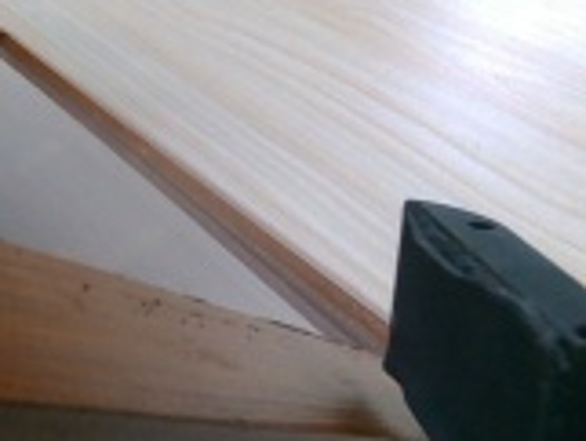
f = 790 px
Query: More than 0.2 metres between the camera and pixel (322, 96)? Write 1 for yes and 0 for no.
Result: 1
